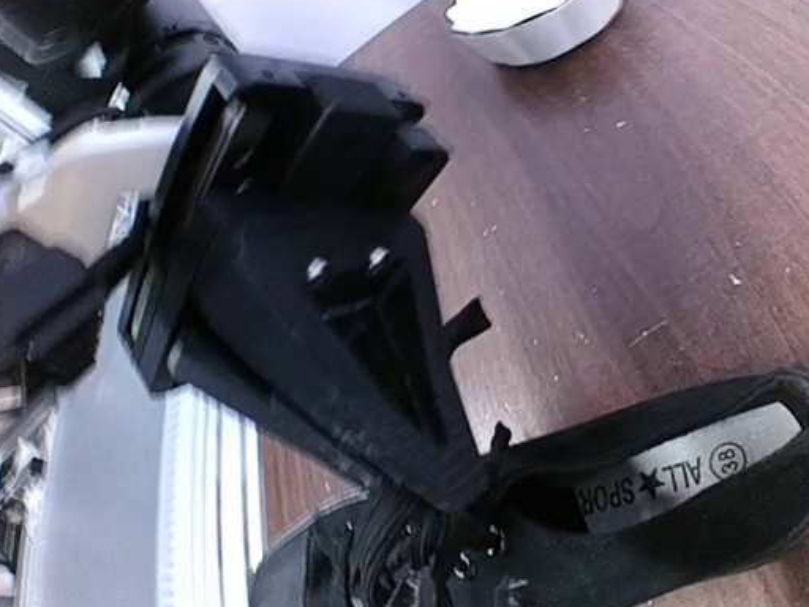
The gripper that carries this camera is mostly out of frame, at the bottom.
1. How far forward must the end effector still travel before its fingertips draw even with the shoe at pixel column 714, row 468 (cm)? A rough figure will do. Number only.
6
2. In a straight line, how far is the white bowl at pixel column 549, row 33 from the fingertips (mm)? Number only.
330
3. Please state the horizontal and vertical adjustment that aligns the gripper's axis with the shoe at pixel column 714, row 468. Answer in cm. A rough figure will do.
right 9 / down 3
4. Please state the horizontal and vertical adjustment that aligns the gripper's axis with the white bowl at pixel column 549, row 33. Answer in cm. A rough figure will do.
right 6 / up 12
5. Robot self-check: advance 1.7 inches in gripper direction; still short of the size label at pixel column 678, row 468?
yep
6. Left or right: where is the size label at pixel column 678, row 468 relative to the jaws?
right
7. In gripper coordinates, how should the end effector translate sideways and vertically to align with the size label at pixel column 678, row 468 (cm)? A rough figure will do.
right 7 / down 3
